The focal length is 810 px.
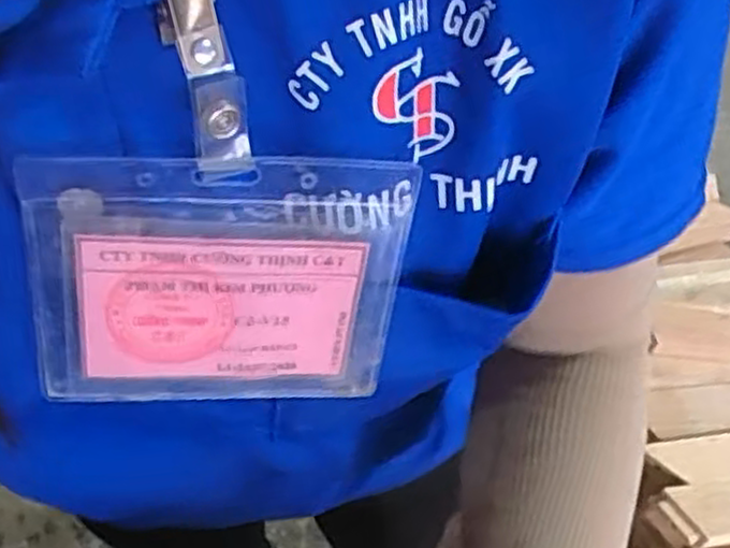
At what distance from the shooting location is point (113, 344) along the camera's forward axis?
9.07 inches

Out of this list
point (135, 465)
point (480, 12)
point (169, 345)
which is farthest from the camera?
point (135, 465)

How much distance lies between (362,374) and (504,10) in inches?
4.60

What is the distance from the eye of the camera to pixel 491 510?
347 mm

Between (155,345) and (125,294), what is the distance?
0.064 ft

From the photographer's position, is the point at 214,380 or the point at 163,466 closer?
the point at 214,380

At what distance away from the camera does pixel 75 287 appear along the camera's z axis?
21.8 cm

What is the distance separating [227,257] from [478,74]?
8.3 centimetres

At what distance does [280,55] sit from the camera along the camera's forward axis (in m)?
0.200

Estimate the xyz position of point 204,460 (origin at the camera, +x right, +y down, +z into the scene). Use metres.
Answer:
(-0.066, 0.077, 0.334)

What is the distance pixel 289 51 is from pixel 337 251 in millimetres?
57

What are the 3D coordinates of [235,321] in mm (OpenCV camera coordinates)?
(-38, 14, 235)

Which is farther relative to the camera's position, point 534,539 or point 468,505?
point 468,505

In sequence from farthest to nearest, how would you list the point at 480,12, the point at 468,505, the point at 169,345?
the point at 468,505, the point at 169,345, the point at 480,12

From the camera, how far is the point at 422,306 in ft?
0.802

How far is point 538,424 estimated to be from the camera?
0.346 meters

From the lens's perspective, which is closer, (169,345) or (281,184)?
(281,184)

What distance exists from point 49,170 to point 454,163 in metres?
0.107

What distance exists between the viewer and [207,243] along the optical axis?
0.715 ft

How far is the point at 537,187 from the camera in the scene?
0.243 meters

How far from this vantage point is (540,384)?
0.353 meters

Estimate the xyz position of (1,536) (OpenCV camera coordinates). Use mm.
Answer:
(-575, 416, 1273)

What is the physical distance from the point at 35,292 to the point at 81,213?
0.096 ft
